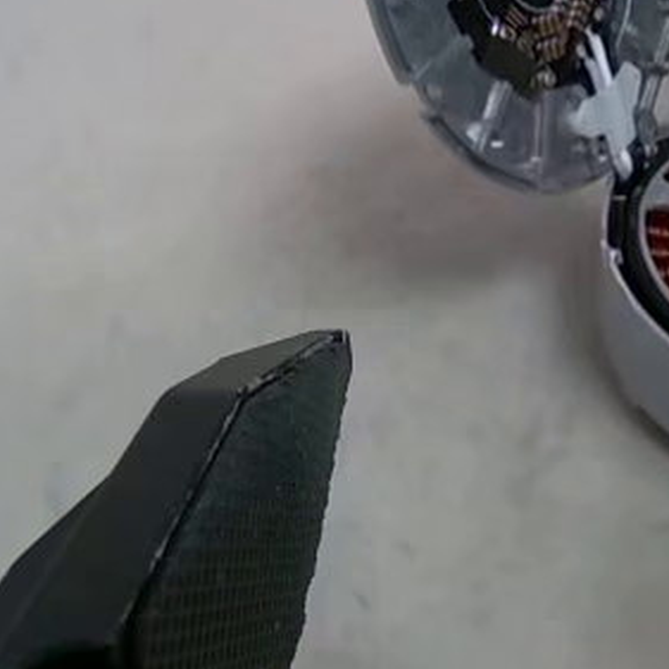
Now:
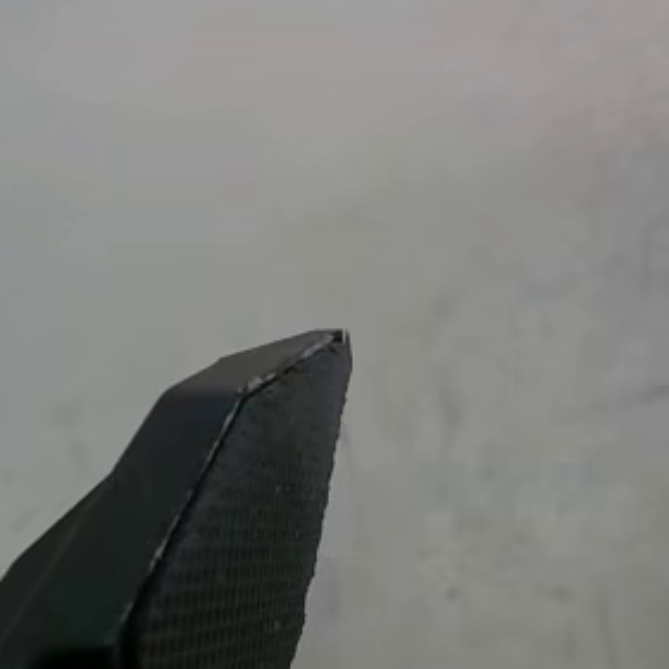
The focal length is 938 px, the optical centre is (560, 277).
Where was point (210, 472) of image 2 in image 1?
on the gripper
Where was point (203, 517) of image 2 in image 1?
on the gripper
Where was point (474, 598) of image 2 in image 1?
out of view
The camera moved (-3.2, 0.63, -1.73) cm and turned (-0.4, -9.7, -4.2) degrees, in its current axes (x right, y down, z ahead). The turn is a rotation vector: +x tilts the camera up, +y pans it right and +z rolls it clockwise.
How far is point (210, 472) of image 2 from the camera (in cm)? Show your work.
Same point in image 1: it moves with the camera, so can't triangulate
Estimated depth ≈ 6.7 cm
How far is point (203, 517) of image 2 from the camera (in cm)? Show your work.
Same point in image 1: it moves with the camera, so can't triangulate
Estimated depth ≈ 6.5 cm
